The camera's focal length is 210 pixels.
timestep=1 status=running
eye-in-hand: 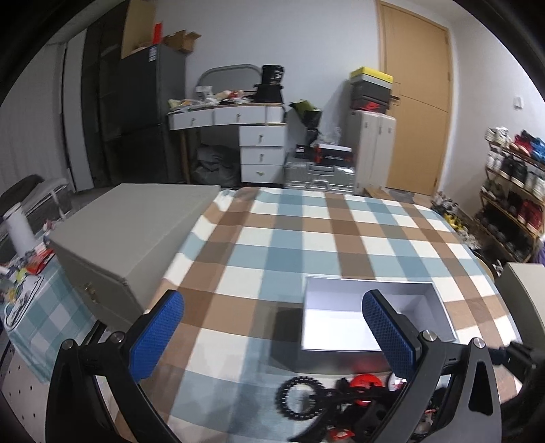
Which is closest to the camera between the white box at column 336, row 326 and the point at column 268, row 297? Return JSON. {"result": "white box at column 336, row 326"}
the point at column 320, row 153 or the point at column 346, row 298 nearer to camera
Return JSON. {"result": "point at column 346, row 298"}
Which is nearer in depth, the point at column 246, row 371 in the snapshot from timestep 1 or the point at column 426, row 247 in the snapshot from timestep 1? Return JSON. {"result": "point at column 246, row 371 in the snapshot from timestep 1"}
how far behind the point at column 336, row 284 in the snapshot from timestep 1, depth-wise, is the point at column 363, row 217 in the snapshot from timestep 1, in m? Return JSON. {"result_m": 0.253}
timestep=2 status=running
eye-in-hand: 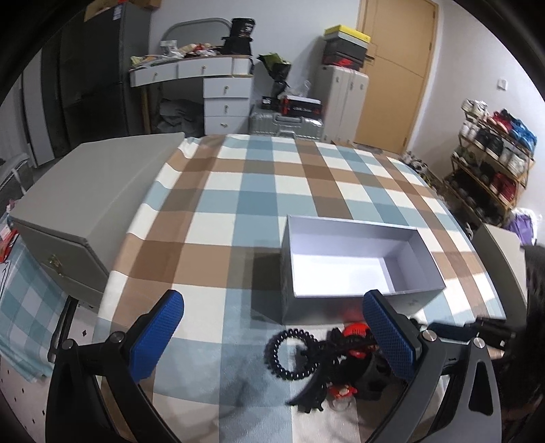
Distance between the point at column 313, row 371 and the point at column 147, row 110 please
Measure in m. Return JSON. {"result_m": 1.964}
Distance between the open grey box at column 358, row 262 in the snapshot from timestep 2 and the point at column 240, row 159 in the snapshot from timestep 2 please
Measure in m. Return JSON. {"result_m": 0.322}
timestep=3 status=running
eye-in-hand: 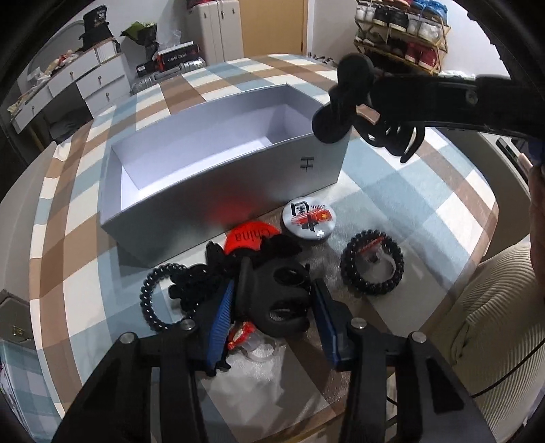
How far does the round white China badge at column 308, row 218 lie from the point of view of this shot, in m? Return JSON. {"result_m": 0.157}
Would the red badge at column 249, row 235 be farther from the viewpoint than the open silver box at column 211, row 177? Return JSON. {"result": true}
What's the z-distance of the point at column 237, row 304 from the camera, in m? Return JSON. {"result_m": 0.100}
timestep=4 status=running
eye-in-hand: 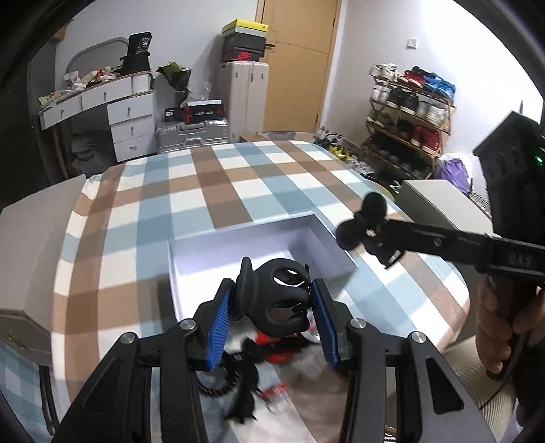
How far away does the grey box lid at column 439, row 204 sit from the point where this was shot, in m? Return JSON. {"result_m": 0.383}
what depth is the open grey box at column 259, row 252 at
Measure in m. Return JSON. {"result_m": 0.272}
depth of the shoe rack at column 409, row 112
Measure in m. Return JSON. {"result_m": 0.991}
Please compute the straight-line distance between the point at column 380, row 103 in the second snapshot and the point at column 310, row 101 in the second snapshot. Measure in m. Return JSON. {"result_m": 1.091}
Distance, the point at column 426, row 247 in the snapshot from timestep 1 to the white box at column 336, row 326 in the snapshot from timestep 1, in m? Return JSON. {"result_m": 0.315}
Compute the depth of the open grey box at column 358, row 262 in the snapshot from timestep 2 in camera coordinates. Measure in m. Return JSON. {"result_m": 0.263}
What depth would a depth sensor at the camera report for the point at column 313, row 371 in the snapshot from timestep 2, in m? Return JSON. {"result_m": 0.160}
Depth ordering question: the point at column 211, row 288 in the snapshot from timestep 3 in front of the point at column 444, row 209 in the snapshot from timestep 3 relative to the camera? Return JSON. {"result": true}
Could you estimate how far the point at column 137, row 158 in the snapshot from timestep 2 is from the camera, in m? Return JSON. {"result_m": 0.328}
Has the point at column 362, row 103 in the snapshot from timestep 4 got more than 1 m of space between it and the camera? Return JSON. {"result": true}
